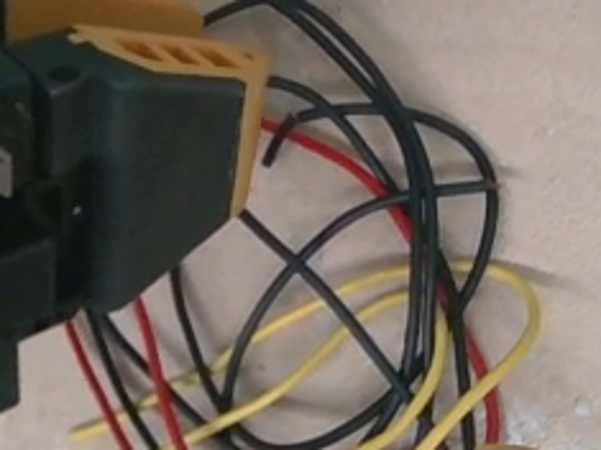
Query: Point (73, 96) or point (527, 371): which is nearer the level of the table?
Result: point (527, 371)
